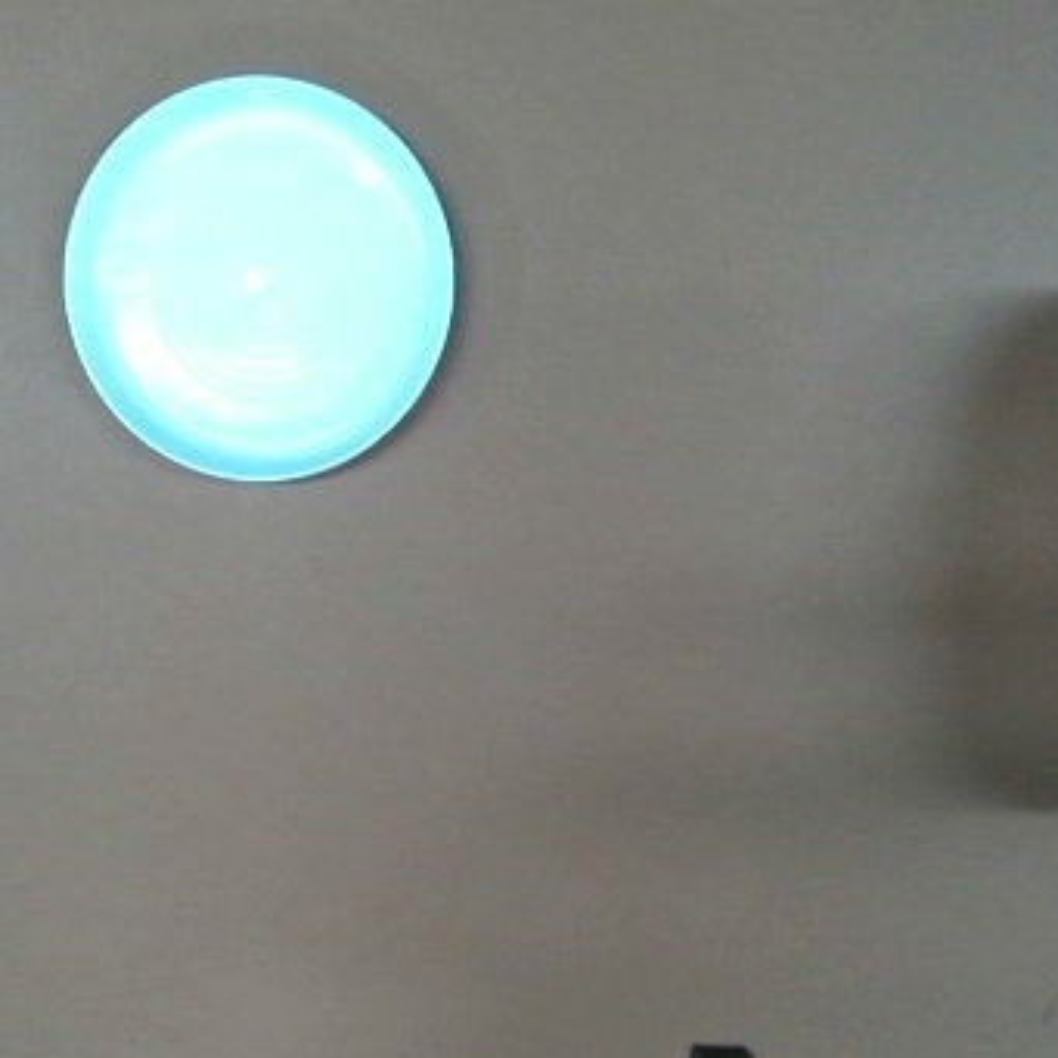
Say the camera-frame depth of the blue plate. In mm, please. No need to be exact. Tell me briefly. The depth is 575 millimetres.
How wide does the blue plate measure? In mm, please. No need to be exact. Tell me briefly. About 186 millimetres.
